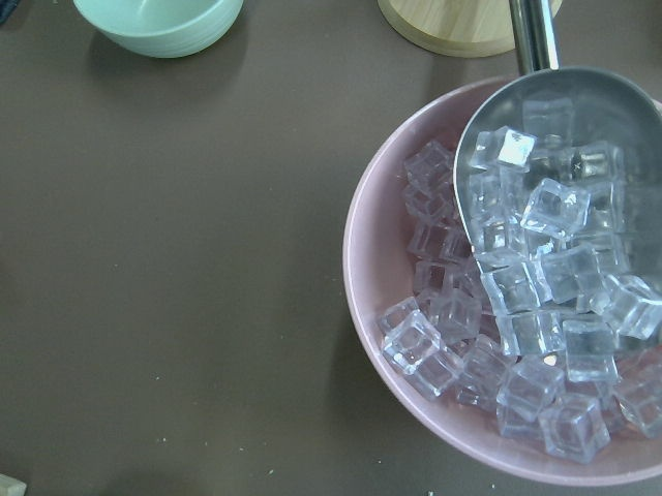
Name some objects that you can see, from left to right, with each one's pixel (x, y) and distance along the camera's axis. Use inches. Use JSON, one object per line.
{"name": "mint green bowl", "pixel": [153, 28], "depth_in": 15.8}
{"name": "pink bowl", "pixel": [379, 228], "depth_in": 11.0}
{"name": "clear ice cube", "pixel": [396, 313], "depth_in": 10.4}
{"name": "clear ice cube", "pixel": [415, 339], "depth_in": 9.7}
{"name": "clear ice cube", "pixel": [432, 165], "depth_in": 11.0}
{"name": "clear ice cube", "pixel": [438, 372], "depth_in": 9.8}
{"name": "clear ice cube", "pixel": [456, 314], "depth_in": 10.3}
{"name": "clear ice cube", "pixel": [486, 368], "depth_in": 9.7}
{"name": "clear ice cube", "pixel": [505, 146], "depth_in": 9.6}
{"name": "clear ice cube", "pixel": [514, 288], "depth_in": 9.2}
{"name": "clear ice cube", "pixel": [531, 385], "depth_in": 9.0}
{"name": "clear ice cube", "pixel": [537, 333], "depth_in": 9.0}
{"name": "clear ice cube", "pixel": [542, 115], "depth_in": 9.8}
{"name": "clear ice cube", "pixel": [554, 209], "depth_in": 9.2}
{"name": "clear ice cube", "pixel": [570, 274], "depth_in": 8.9}
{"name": "clear ice cube", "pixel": [574, 428], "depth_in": 8.6}
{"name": "clear ice cube", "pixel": [590, 342], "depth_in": 8.7}
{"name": "clear ice cube", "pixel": [599, 160], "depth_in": 9.5}
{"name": "metal scoop", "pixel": [608, 106], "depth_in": 9.2}
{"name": "clear ice cube", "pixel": [628, 305], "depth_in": 8.7}

